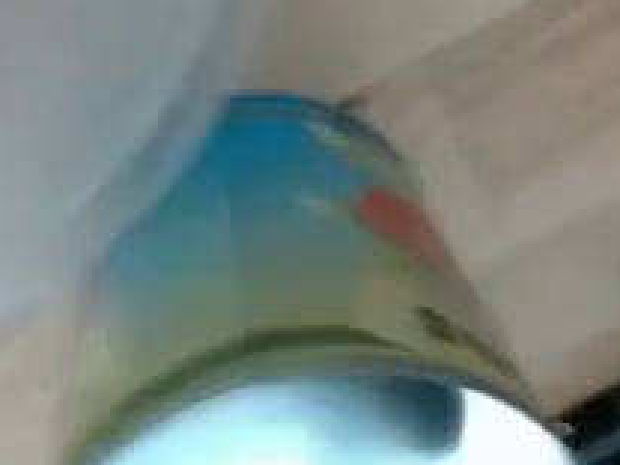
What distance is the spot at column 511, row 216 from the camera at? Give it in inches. 8.0 inches
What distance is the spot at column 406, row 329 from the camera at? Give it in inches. 4.4 inches
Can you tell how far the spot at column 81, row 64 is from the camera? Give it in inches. 7.1 inches
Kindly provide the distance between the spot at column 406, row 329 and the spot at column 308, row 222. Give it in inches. 1.2 inches
